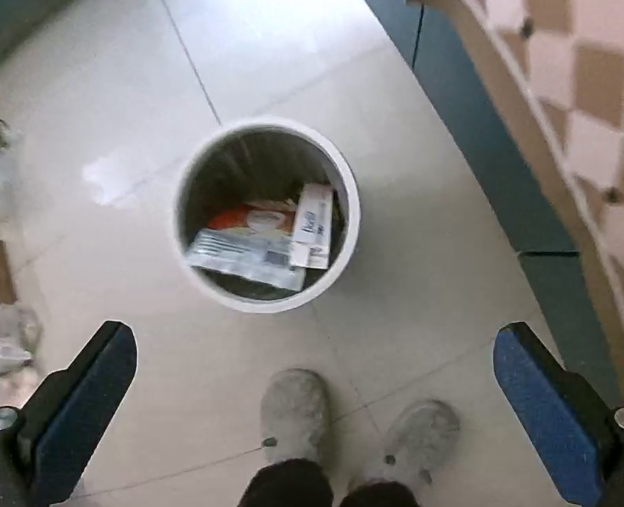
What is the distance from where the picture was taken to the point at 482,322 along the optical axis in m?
0.736

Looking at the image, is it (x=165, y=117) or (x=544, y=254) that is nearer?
(x=544, y=254)

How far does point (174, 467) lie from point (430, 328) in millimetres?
619

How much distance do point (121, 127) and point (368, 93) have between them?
526 mm

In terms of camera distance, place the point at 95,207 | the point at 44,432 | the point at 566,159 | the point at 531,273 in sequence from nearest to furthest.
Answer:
1. the point at 44,432
2. the point at 566,159
3. the point at 531,273
4. the point at 95,207

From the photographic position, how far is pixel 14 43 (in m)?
0.879

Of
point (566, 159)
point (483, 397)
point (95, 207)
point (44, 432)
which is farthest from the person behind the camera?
point (95, 207)

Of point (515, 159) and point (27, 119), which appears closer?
point (515, 159)

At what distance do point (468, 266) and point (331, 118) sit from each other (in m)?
0.368

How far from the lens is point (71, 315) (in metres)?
0.873

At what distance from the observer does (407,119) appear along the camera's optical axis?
0.750m

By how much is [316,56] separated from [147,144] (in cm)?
39.0

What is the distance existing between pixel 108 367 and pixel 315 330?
697 millimetres

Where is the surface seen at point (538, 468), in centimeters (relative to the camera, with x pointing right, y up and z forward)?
(45.3, -45.3, 71.9)

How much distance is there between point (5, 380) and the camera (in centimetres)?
84.2

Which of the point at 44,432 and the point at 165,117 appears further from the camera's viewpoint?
the point at 165,117

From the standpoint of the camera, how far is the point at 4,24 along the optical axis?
0.786m

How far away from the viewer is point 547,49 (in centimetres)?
21.2

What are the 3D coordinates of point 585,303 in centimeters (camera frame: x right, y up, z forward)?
(31.7, -6.7, 43.3)

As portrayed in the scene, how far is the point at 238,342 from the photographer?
2.648 ft

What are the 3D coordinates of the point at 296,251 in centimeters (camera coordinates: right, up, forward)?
(-1.9, 0.2, 53.4)

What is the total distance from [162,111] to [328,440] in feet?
2.391

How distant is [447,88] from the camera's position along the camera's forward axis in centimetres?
53.6
